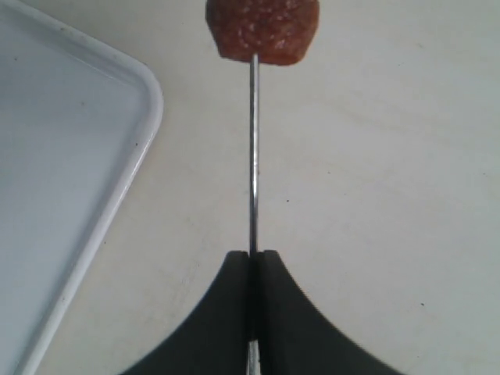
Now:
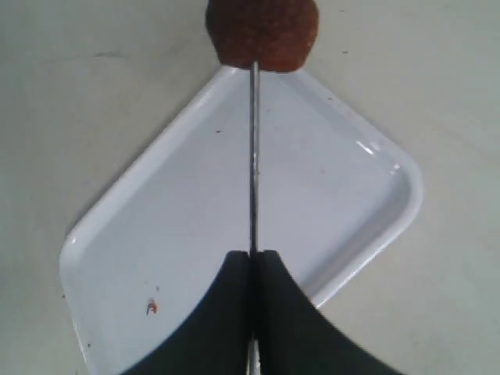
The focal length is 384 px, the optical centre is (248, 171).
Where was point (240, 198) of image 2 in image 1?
[16, 157]
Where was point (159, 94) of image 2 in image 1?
out of view
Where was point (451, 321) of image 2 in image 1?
[212, 195]
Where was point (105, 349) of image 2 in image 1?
out of view
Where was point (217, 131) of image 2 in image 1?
out of view
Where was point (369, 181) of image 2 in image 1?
[124, 99]
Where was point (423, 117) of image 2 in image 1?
[152, 24]
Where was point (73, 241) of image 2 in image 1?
out of view
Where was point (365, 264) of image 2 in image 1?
[137, 175]
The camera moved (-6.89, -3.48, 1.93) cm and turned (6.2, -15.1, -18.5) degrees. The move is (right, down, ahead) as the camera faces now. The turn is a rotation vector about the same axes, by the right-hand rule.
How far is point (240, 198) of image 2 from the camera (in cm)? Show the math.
In image 1: (16, 157)
Lens distortion: small
Corrected for the turn = (16, 157) rotated by (-6.2, 15.1, 18.5) degrees = (145, 148)
Parallax in x = 145 - 240 = -95 px
Pixels from centre = 145 - 248 = -103 px
Depth = (focal length * move right - pixels from centre * move ahead) / parallax = (384 * (-6.89) - (-103) * 1.93) / (-95) = (-2645.76 - (-198.79)) / (-95) = -2446.97 / (-95) = 25.8 cm
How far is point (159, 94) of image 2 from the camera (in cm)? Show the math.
In image 1: out of view, so can't triangulate
Depth: about 34.8 cm
